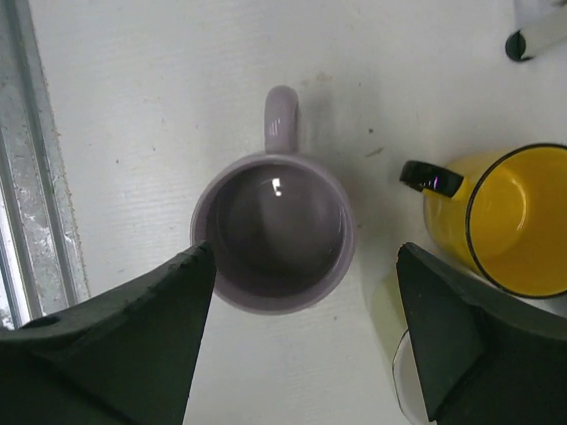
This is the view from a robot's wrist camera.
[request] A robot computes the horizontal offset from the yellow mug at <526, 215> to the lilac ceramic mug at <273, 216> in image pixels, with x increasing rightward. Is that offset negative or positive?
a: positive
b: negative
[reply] b
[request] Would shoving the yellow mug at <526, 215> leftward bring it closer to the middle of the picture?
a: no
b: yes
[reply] b
